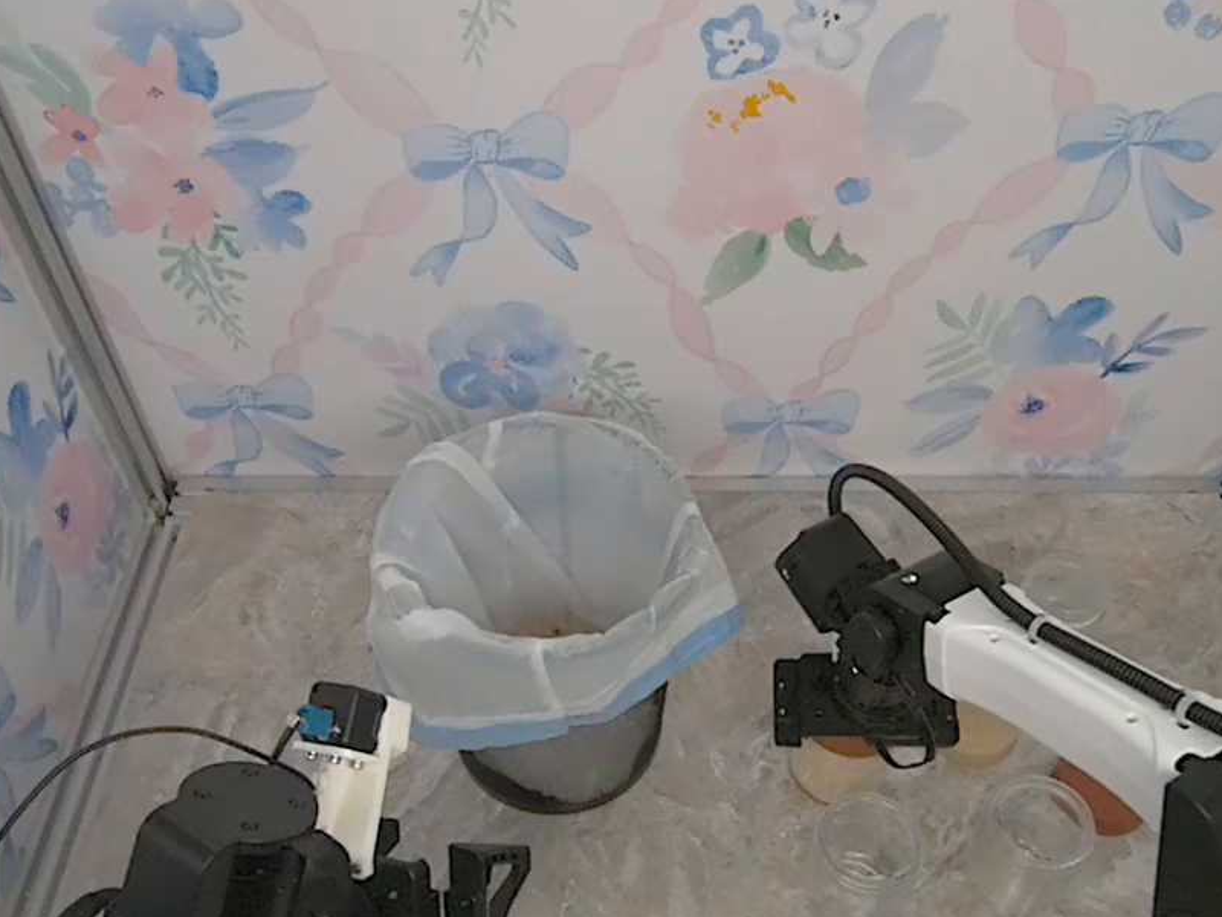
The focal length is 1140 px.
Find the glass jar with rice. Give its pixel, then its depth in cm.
(862, 838), 97.0 cm
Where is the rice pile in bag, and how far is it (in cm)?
(555, 621), 105.3 cm
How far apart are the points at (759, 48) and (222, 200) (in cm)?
48.6
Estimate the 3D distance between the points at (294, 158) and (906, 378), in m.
0.623
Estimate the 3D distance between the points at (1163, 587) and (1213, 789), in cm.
70.1
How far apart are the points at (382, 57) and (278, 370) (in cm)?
34.9
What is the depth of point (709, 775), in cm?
101.7
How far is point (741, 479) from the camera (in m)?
1.257
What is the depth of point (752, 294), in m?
1.092
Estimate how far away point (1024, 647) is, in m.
0.628
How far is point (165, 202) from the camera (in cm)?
101.2
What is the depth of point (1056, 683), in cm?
60.1
